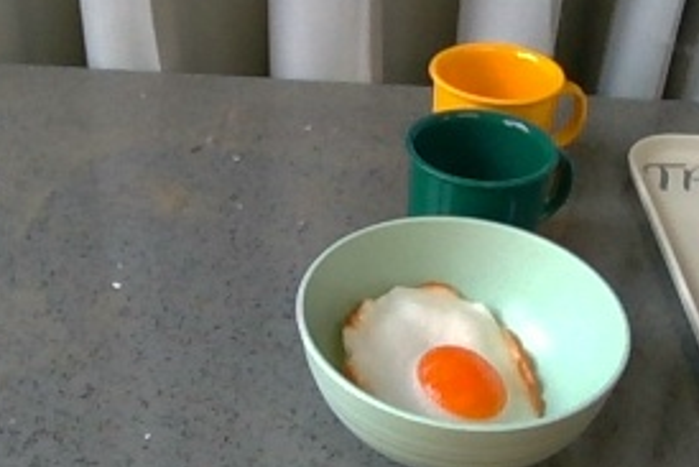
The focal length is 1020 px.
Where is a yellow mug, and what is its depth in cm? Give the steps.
Location: (511, 80)
Endpoints: (429, 65), (587, 107)
Apparent size = sqrt((587 - 429)**2 + (107 - 65)**2) = 163 px
Physical size ~ 9.7 cm
Distance from the camera = focal length * physical size / apparent size = 1020 * 9.7 / 163 = 60.7 cm
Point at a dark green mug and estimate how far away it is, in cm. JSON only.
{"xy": [455, 146], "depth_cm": 52.8}
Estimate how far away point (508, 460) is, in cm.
36.9
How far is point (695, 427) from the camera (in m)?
0.428
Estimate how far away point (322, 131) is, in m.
0.654
